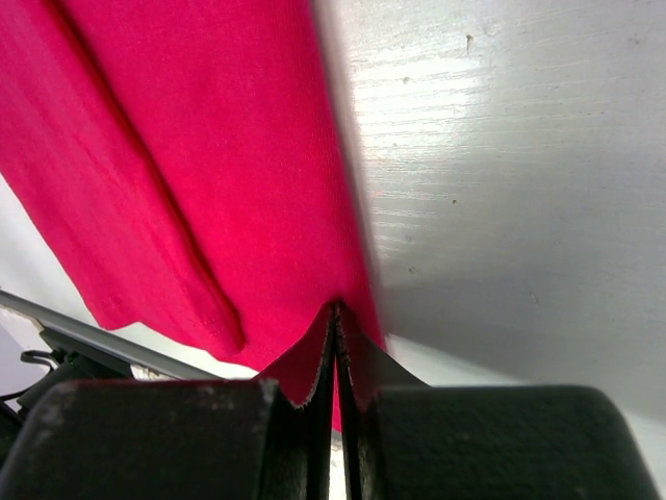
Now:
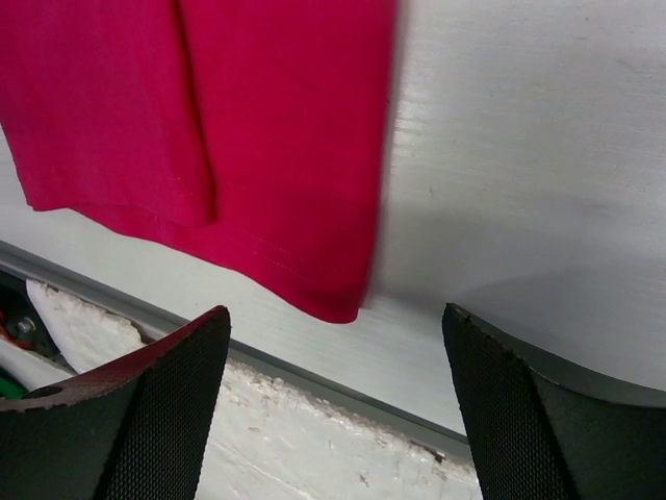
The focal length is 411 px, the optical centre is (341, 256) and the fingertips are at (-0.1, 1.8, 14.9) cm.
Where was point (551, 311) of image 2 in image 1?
out of view
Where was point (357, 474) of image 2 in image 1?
out of view
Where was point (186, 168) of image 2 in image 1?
[210, 311]
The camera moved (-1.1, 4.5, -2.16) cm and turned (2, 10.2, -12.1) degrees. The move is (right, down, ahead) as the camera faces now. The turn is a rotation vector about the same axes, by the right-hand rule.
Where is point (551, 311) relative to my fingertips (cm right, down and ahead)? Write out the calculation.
Same point in image 1: out of view, so can't triangulate
Depth by eye ≈ 13.1 cm
Right of the camera = (x - centre x) · depth / focal length = (551 - 341) · 13.1 / 411 = 6.7 cm
Down from the camera = (y - centre y) · depth / focal length = (311 - 256) · 13.1 / 411 = 1.8 cm
From the fingertips = (right, down, depth) - fingertips = (6.7, 1.8, 13.1) - (-0.1, 1.8, 14.9) = (6.8, 0.0, -1.8) cm
Between the fingers? no
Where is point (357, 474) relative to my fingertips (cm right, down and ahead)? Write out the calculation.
Same point in image 1: out of view, so can't triangulate
Depth by eye ≈ 21.3 cm
Right of the camera = (x - centre x) · depth / focal length = (357 - 341) · 21.3 / 411 = 0.8 cm
Down from the camera = (y - centre y) · depth / focal length = (474 - 256) · 21.3 / 411 = 11.3 cm
From the fingertips = (right, down, depth) - fingertips = (0.8, 11.3, 21.3) - (-0.1, 1.8, 14.9) = (0.9, 9.5, 6.4) cm
Between the fingers? no
